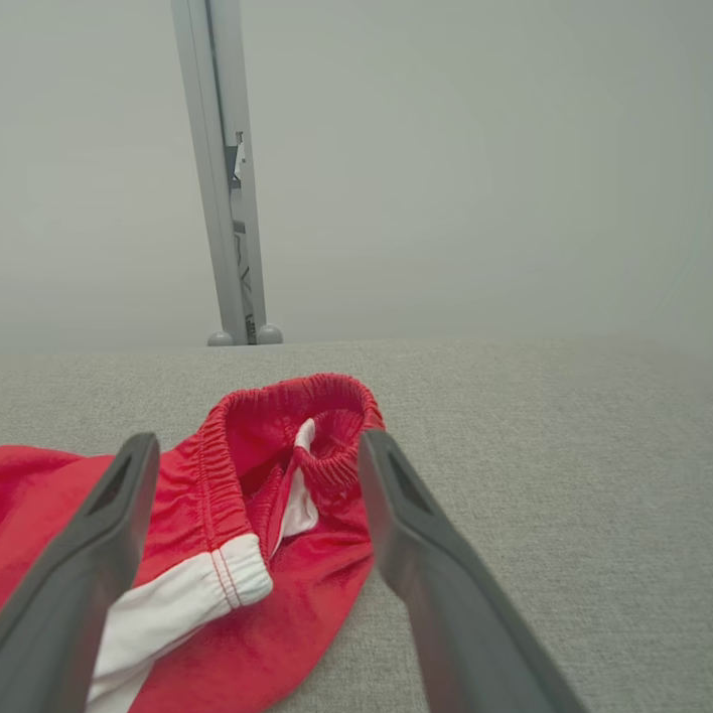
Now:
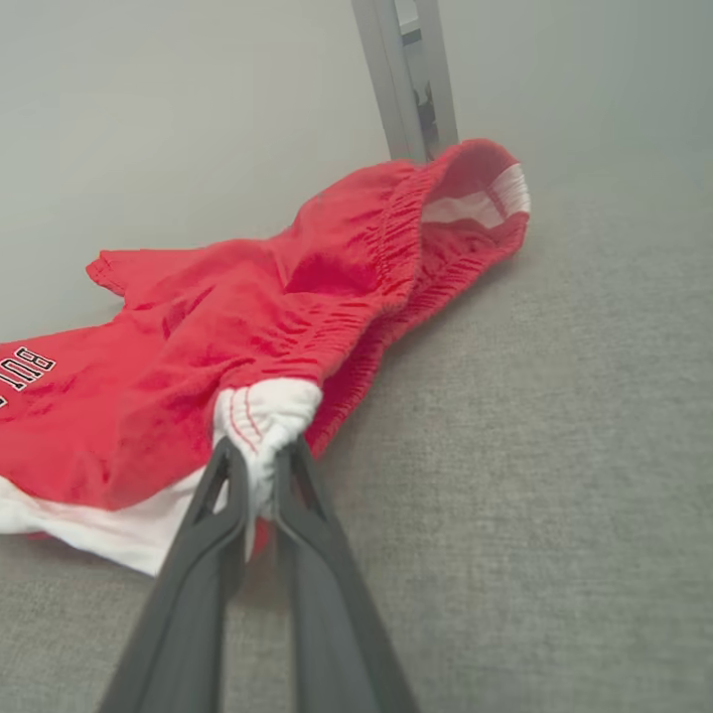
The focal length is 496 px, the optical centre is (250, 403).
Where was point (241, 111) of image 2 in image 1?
[107, 228]
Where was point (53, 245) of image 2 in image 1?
out of view
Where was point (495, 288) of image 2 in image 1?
hidden
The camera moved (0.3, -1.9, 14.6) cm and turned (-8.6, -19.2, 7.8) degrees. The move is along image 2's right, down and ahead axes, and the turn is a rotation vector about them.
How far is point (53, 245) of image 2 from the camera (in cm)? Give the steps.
Match in image 1: out of view, so can't triangulate
Depth by eye: about 69.4 cm
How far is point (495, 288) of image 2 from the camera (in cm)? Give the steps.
Match in image 1: hidden, so can't triangulate
Depth by eye: about 19.3 cm
